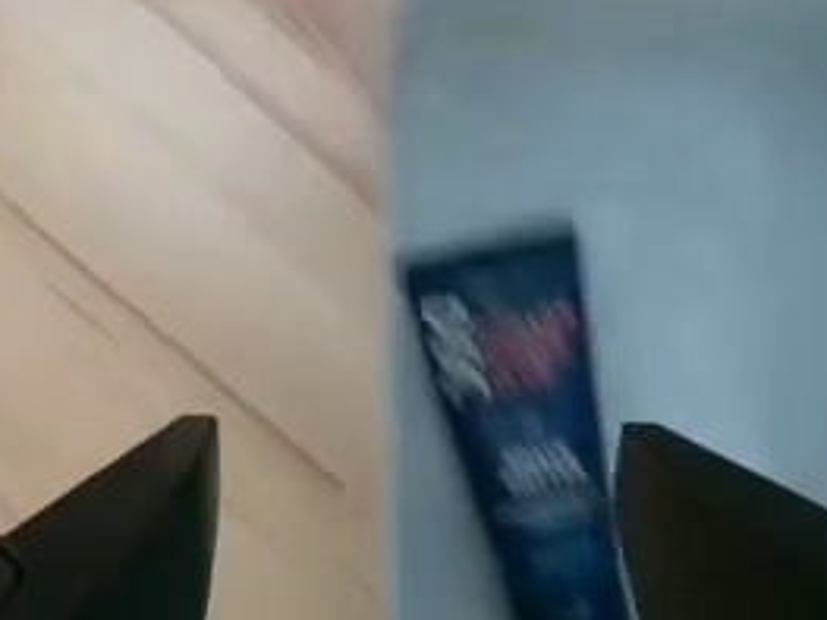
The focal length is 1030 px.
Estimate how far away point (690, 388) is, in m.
0.265
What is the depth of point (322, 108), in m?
0.262
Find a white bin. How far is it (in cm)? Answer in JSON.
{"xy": [812, 114], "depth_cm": 26.2}
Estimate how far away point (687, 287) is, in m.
0.264
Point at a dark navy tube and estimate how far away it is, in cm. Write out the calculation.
Location: (498, 297)
Edges: (464, 468), (600, 438)
Size in pixels = √((600 - 464)² + (468 - 438)²) = 139 px
Actual size ≈ 3.4 cm
Distance = focal length · actual size / size in pixels = 1030 · 3.4 / 139 = 25.2 cm
